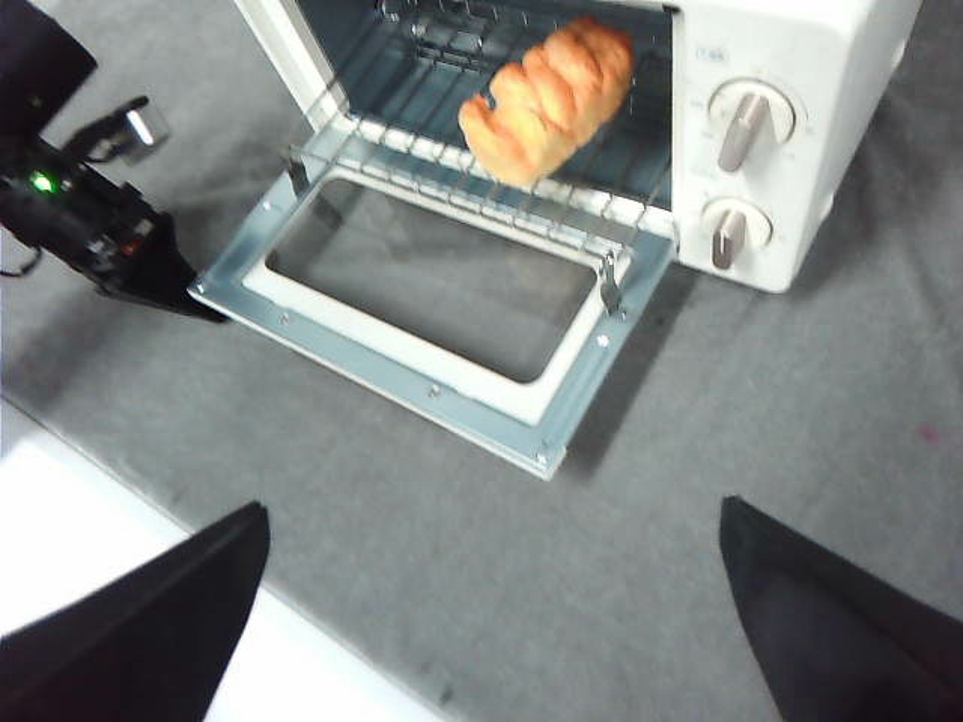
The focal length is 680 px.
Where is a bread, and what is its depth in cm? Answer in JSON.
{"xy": [552, 97], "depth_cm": 36.4}
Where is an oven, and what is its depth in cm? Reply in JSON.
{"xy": [479, 300], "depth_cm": 47.1}
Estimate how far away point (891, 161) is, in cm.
44.5
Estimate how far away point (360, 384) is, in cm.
46.4
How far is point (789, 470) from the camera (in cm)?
37.2
